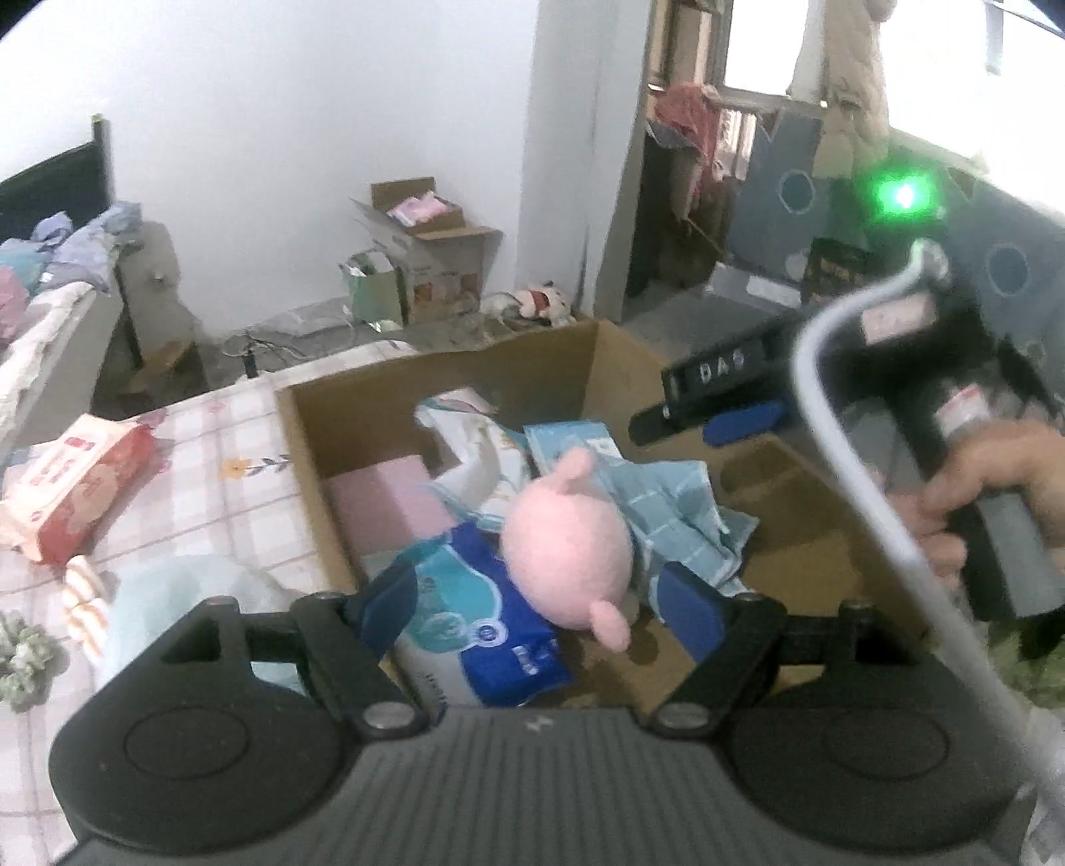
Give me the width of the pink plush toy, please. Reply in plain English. Around 2.7 in, I'd say.
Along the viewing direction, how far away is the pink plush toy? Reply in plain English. Depth: 10.1 in.
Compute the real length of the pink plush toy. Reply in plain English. It comes to about 4.1 in.
